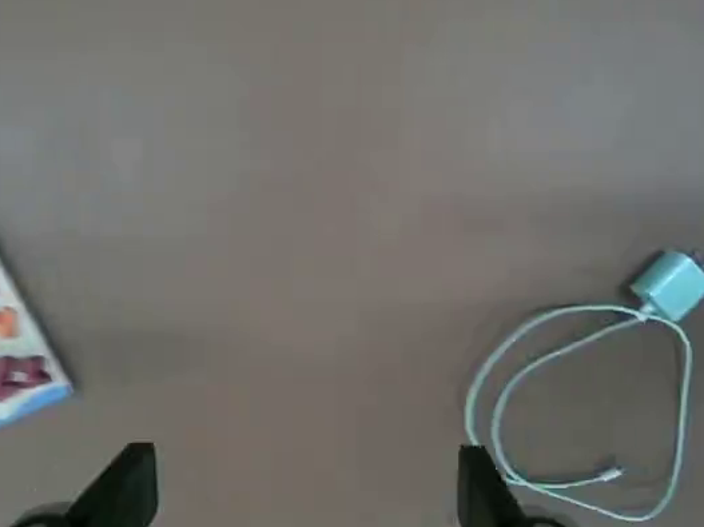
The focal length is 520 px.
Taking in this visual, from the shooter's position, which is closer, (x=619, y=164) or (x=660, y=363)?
(x=619, y=164)

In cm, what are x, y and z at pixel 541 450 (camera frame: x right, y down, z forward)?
(17.2, 17.0, 46.7)

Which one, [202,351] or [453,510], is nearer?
[202,351]

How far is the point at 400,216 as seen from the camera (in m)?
0.427

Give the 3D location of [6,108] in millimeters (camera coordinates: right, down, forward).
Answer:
(-269, -121, 397)

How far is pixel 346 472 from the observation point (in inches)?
18.21

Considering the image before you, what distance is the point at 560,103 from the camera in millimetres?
418

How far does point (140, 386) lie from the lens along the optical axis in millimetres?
439

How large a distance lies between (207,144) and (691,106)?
38.6cm

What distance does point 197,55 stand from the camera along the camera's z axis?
0.399 metres

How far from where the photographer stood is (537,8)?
0.406m

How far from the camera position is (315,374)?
1.461ft

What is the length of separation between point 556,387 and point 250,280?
28.3 cm

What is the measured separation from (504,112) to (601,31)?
0.095m

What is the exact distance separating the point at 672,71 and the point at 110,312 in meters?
0.495

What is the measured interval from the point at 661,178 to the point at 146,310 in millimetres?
441

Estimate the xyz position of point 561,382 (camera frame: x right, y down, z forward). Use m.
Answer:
(0.185, 0.105, 0.458)

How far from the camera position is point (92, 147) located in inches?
15.97

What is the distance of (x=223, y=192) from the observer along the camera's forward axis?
417 millimetres

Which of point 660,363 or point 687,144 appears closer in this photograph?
point 687,144

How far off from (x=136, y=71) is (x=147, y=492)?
354 millimetres
